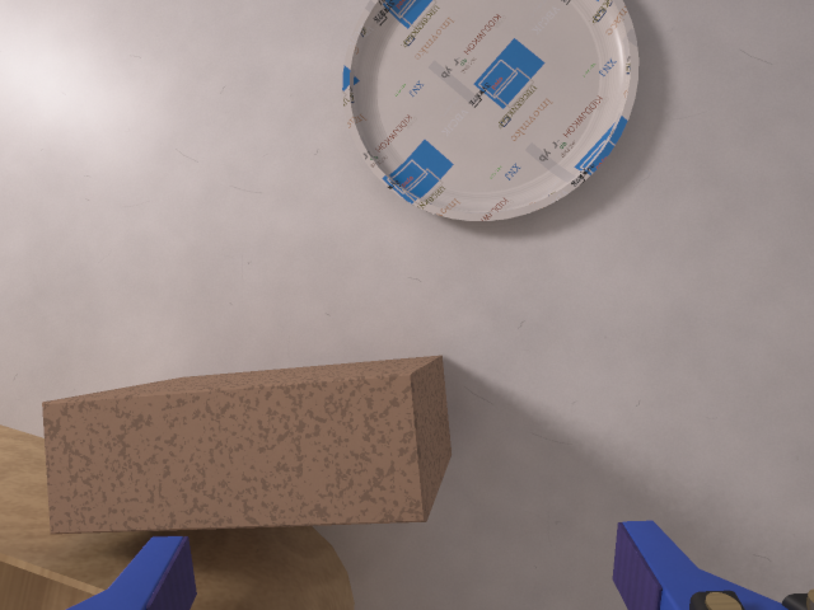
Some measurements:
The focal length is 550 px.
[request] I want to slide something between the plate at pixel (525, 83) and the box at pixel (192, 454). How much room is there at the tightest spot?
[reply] approx. 2.5 inches
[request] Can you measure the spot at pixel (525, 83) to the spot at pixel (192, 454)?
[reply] approx. 8.2 inches
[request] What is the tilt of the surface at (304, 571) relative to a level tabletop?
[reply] approx. 90°
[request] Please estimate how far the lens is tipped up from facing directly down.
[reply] approx. 10°
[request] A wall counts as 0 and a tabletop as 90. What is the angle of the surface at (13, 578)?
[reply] approx. 90°
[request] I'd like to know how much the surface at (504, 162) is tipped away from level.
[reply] approx. 0°
